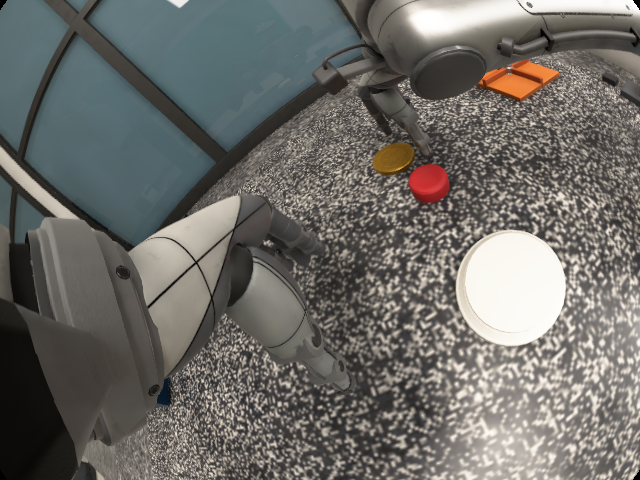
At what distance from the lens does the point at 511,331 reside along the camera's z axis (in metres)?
0.137

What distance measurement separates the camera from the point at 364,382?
20.1cm

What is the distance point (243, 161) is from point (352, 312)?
687mm

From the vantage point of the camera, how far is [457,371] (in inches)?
6.28

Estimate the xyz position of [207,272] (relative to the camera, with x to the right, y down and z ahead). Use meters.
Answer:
(-0.034, 0.010, 0.066)

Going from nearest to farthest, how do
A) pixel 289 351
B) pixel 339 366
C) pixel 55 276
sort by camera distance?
pixel 55 276 < pixel 289 351 < pixel 339 366

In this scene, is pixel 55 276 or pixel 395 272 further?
pixel 395 272

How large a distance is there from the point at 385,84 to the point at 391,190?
14.6cm

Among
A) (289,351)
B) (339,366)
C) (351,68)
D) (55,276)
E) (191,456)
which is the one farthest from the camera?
(191,456)

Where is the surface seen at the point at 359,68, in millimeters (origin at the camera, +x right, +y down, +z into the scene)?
(33, -143, 161)

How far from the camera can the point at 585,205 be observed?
0.453 feet

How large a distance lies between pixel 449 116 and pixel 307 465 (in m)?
0.528

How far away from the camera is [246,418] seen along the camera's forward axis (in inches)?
9.48

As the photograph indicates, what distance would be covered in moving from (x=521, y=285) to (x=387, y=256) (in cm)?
15.1

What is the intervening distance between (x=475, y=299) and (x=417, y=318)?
0.060 m

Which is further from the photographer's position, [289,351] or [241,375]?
[241,375]

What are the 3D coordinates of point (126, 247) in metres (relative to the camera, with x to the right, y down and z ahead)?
(-0.920, 0.036, 0.868)

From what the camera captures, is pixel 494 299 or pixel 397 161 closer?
pixel 494 299

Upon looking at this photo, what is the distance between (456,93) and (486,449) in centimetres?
26.7

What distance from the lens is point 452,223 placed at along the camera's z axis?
0.237 m

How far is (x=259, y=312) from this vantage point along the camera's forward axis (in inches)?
3.33

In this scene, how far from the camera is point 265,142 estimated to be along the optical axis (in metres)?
0.739

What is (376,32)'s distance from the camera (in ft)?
0.339
